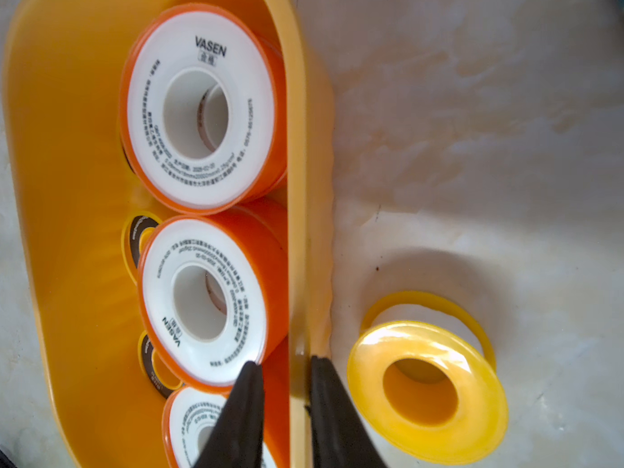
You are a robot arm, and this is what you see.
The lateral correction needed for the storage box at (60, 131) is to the left.
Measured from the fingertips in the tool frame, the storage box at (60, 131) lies 13.1 cm left, 4.6 cm up and 10.9 cm forward.
